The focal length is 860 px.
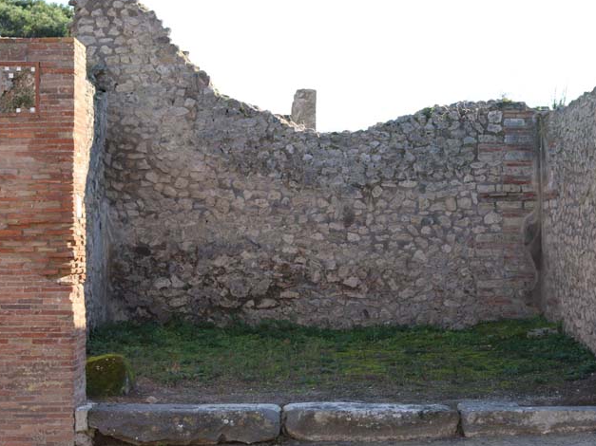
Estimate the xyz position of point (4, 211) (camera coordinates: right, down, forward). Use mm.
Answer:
(-1952, -82, 5836)

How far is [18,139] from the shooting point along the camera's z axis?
5.84m

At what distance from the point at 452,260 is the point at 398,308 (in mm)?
848

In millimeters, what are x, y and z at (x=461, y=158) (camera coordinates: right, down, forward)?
(1923, -754, 9956)

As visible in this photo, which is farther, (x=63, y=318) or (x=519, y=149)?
(x=519, y=149)

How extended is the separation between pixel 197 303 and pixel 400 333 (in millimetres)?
2380

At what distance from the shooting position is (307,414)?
19.4ft

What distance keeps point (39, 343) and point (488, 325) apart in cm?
554

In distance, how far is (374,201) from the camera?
9986mm

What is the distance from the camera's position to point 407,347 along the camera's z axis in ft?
28.9

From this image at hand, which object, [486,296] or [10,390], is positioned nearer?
[10,390]

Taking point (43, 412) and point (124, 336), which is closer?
point (43, 412)

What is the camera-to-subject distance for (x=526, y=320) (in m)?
9.82

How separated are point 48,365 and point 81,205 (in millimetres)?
1106

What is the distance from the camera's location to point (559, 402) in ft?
20.6

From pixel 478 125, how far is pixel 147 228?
4.05m

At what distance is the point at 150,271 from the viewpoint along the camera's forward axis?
10.1 m

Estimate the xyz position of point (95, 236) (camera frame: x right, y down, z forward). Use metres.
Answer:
(-2.19, 0.15, 9.43)

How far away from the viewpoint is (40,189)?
5.82m

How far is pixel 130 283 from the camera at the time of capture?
33.0 ft

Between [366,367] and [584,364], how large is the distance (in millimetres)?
1926
